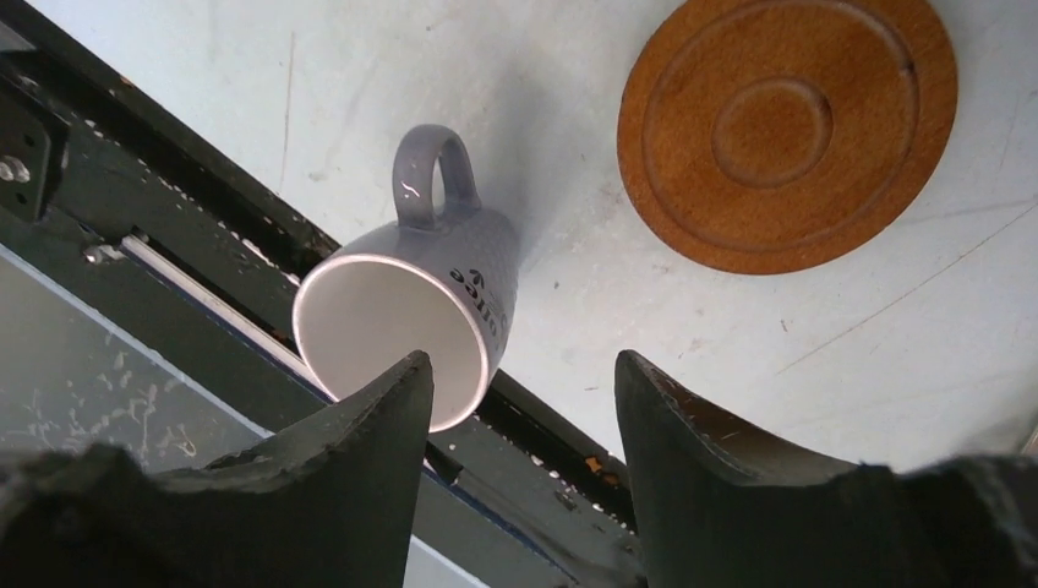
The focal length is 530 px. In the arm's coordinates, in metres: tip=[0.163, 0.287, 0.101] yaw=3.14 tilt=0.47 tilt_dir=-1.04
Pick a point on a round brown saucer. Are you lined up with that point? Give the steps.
Round brown saucer: pixel (784, 129)
Spot straight below the gripper: (577, 236)
Gap right in the image ≈ 0.075 m
Gap up in the image ≈ 0.048 m
Image right, in the arm's axes = (cos(yaw), sin(yaw)) = (cos(3.14), sin(3.14)) = (-1.000, 0.002)
Image up, in the arm's axes = (-sin(yaw), cos(yaw)) = (-0.002, -1.000)
Move = gap right × image right + gap up × image up = 0.075 × (-1.000, 0.002) + 0.048 × (-0.002, -1.000) = (-0.075, -0.048) m
Goal = tip + move = (0.163, 0.287) + (-0.075, -0.048) = (0.088, 0.239) m
Distance to move = √((-0.075)² + (-0.048)²) = 0.089 m
Lined up (within 0.02 m)? 0.089 ≥ 0.02, so no
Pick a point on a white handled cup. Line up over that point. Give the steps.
White handled cup: pixel (404, 306)
Spot straight below the gripper: (577, 236)
Gap right in the image ≈ -0.053 m
Gap up in the image ≈ -0.008 m
Image right, in the arm's axes = (cos(yaw), sin(yaw)) = (cos(3.14), sin(3.14)) = (-1.000, 0.002)
Image up, in the arm's axes = (-sin(yaw), cos(yaw)) = (-0.002, -1.000)
Move = gap right × image right + gap up × image up = -0.053 × (-1.000, 0.002) + (-0.008) × (-0.002, -1.000) = (0.053, 0.008) m
Goal = tip + move = (0.163, 0.287) + (0.053, 0.008) = (0.216, 0.295) m
Distance to move = √(0.053² + 0.008²) = 0.054 m
Lined up before the move (within 0.02 m)? 0.054 ≥ 0.02, so no
